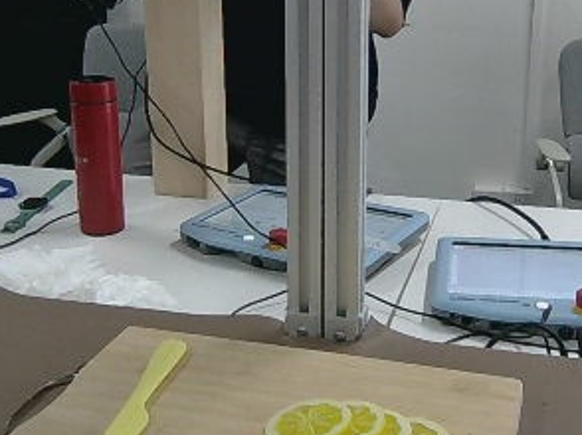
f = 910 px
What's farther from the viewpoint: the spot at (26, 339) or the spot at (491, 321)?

the spot at (491, 321)

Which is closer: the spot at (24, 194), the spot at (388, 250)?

the spot at (388, 250)

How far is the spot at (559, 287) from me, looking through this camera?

approx. 107.0cm

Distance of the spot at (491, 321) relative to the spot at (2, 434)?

approx. 54.1cm

